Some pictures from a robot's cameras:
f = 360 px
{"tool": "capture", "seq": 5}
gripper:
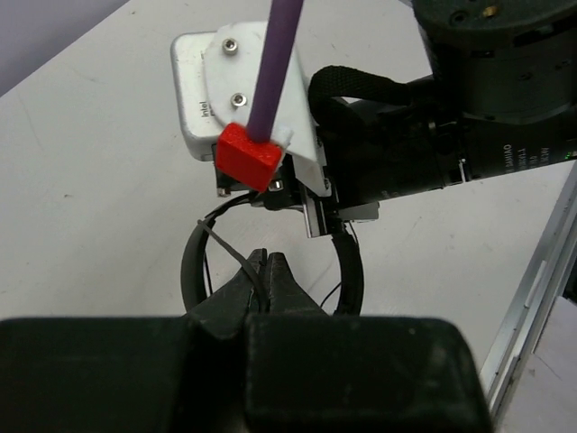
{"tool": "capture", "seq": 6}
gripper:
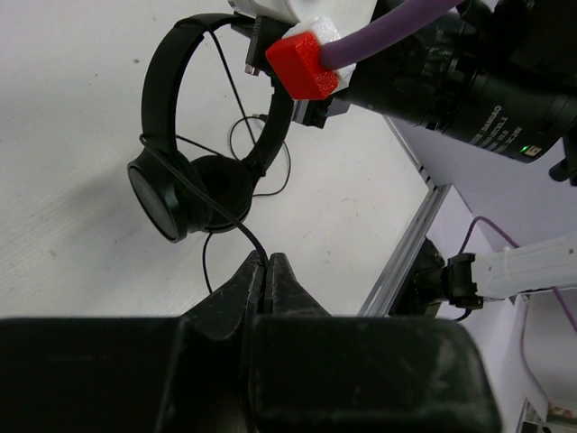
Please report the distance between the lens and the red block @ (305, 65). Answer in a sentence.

From where the picture was taken, the red block @ (305, 65) is about 0.106 meters away.

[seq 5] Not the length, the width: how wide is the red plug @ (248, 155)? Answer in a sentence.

To grasp the red plug @ (248, 155), the gripper must open about 0.018 meters.

